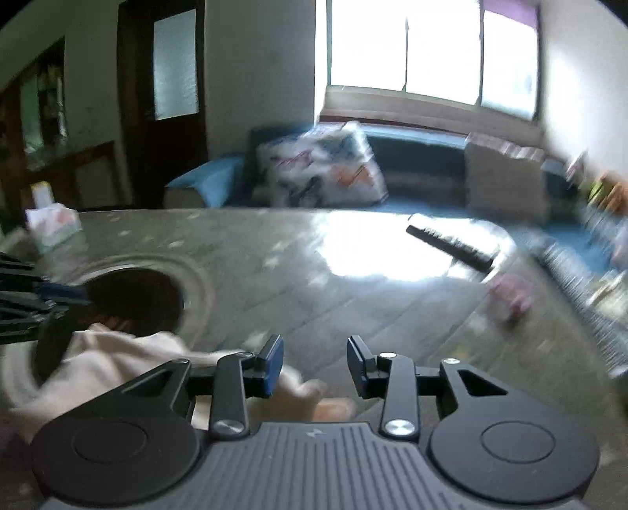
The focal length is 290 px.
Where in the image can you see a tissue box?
[53, 223]

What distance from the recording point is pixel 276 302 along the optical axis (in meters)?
0.324

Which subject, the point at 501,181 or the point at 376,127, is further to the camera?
the point at 376,127

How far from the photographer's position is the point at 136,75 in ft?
5.667

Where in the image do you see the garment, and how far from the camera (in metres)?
(118, 365), 0.212 metres

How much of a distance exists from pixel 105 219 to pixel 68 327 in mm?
396

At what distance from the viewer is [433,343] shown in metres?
0.268

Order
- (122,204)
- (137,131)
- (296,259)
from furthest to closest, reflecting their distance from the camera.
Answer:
1. (122,204)
2. (137,131)
3. (296,259)

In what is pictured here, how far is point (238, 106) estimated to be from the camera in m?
1.718

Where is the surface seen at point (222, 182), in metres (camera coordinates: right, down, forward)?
(-0.484, -0.475, 1.433)

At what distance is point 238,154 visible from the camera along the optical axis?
1.774 m

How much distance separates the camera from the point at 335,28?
189.4 cm

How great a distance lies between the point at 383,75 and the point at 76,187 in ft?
10.265

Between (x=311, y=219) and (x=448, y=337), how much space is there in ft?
1.080

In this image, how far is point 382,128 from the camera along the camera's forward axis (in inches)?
71.42

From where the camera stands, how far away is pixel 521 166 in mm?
1403

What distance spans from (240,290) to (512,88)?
303.9cm

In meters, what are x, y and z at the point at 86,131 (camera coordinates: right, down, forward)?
(-2.093, -1.294, 1.823)

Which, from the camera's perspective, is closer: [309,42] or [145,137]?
[309,42]
